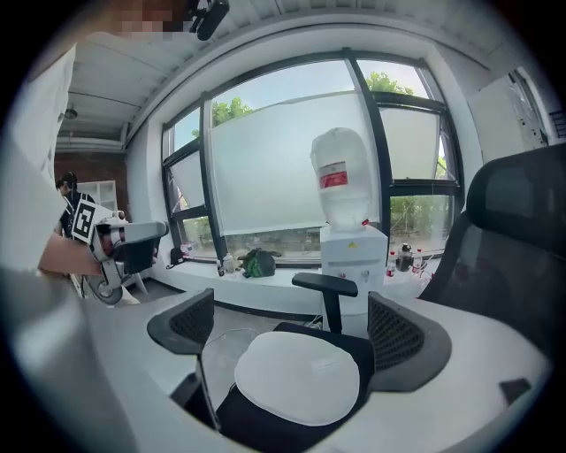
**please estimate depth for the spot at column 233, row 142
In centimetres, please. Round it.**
121 cm.

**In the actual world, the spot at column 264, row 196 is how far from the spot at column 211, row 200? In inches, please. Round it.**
24 in.

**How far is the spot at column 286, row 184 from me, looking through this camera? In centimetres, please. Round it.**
118 cm.

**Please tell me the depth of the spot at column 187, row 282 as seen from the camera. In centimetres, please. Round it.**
140 cm.

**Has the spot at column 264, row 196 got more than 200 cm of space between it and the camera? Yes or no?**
No.

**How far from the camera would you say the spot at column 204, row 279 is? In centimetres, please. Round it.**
127 cm.

